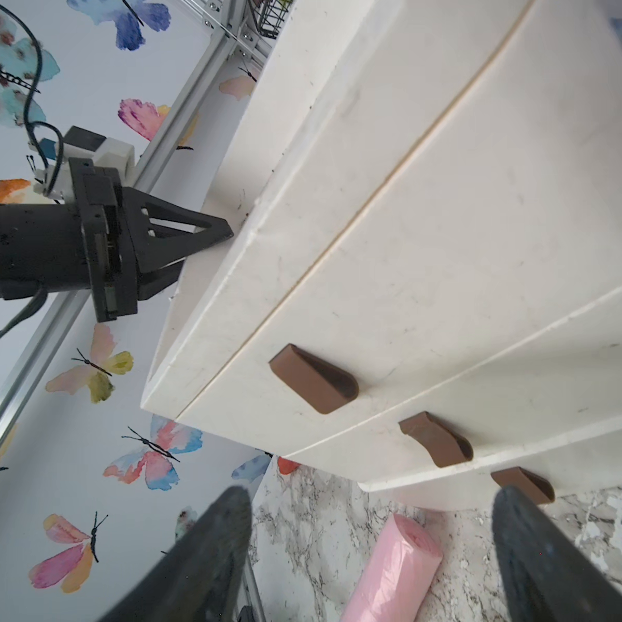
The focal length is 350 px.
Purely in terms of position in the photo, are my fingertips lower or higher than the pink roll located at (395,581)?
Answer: higher
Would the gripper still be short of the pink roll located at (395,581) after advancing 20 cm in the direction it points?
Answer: no
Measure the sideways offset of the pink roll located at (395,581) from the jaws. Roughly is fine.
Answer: 1 in right
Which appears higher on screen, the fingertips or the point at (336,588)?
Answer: the fingertips
